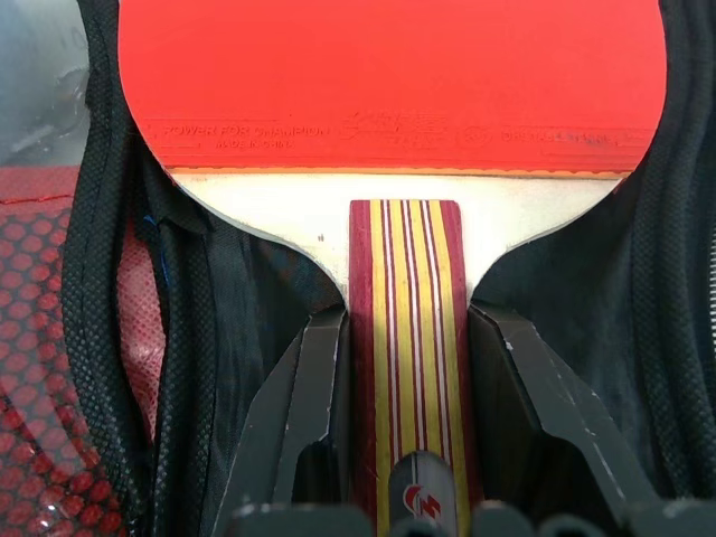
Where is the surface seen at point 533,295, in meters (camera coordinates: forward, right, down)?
(0.118, 0.048, 0.008)

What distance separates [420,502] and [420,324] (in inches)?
1.24

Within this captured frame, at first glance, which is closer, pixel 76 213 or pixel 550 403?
pixel 550 403

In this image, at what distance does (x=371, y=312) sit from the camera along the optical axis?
88 millimetres

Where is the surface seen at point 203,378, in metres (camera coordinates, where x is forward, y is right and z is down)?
(0.103, -0.035, 0.026)

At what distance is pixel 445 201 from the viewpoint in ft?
0.337

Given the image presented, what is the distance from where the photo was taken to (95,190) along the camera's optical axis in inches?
4.41

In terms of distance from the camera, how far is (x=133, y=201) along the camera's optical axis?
0.382ft

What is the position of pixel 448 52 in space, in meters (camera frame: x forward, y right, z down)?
(0.111, 0.024, -0.054)

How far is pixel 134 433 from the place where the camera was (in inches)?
3.67

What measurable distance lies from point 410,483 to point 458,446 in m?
0.011

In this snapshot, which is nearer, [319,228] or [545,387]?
[545,387]

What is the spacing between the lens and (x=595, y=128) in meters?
0.112

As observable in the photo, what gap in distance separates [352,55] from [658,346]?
0.107 m

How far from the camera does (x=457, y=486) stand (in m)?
0.078

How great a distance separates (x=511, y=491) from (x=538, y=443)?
0.012m

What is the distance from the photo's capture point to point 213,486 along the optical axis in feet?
0.314

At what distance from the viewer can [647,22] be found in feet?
0.383

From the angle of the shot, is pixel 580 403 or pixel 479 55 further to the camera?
pixel 479 55

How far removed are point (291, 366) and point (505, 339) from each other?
3.5 cm

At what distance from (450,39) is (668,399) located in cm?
10.5
